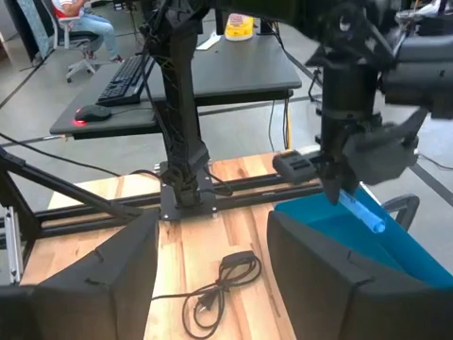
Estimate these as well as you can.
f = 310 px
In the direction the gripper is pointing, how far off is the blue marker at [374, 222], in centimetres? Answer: Looks like 24.5 cm.
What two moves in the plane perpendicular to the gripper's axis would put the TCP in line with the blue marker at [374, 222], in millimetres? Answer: Move the gripper 230 mm to the right and 140 mm down.
